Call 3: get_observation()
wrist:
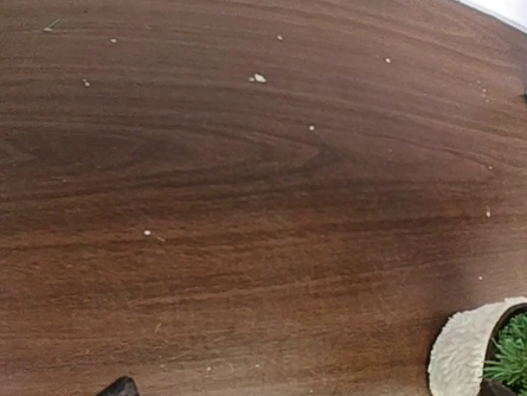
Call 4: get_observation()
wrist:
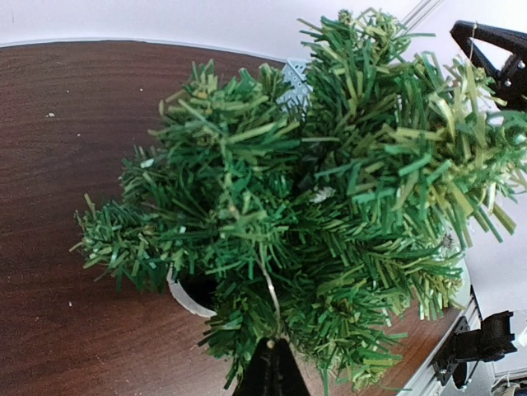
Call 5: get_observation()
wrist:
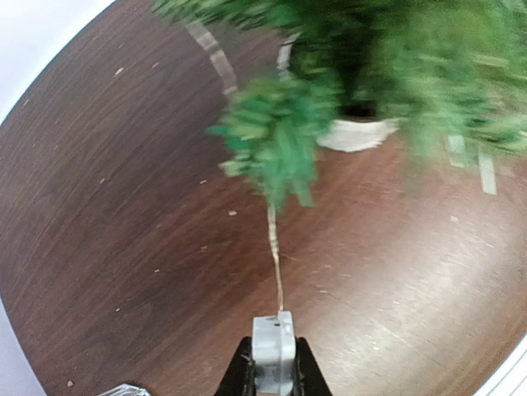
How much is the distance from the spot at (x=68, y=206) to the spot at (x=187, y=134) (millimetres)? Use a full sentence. The direct distance between the spot at (x=68, y=206) and the spot at (x=187, y=134) works out to 167 millimeters.
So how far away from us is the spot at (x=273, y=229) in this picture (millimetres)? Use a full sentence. The z-distance from the camera to the spot at (x=273, y=229) is 226 millimeters.
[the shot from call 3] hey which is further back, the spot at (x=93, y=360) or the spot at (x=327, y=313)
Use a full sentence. Comparing how far the spot at (x=93, y=360) and the spot at (x=327, y=313) are from the camera, the farther is the spot at (x=327, y=313).
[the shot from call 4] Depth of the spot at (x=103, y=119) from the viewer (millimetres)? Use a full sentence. From the lens, the spot at (x=103, y=119) is about 306 millimeters away.
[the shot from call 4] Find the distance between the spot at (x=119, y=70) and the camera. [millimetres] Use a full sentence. The spot at (x=119, y=70) lies at roughly 352 millimeters from the camera.
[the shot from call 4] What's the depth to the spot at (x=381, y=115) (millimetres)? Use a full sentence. Looking through the camera, the spot at (x=381, y=115) is about 91 millimeters away.
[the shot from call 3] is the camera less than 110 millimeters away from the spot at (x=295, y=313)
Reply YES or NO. NO.
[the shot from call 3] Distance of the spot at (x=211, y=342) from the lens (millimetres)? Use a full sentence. The distance between the lens and the spot at (x=211, y=342) is 233 millimeters.
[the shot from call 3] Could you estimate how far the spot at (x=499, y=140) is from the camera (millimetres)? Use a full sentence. The spot at (x=499, y=140) appears at a camera distance of 385 millimeters.
